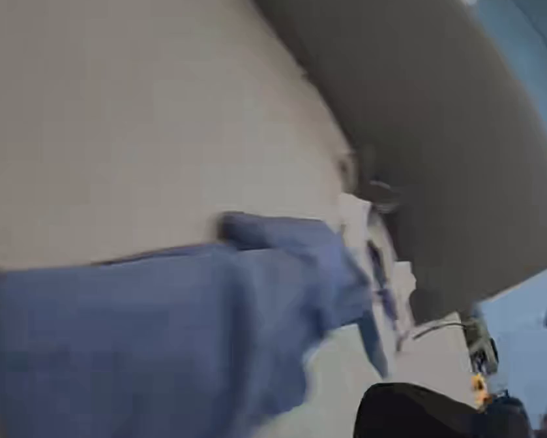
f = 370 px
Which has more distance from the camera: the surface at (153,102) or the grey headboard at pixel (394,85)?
I think the grey headboard at pixel (394,85).
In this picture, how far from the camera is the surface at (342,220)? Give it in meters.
Maybe 0.653 m.
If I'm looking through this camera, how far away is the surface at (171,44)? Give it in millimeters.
421 mm.
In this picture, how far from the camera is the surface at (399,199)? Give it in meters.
Estimated at 0.901 m.
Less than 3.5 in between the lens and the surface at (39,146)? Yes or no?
No.
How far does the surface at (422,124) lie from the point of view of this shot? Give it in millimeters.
885 mm or so.
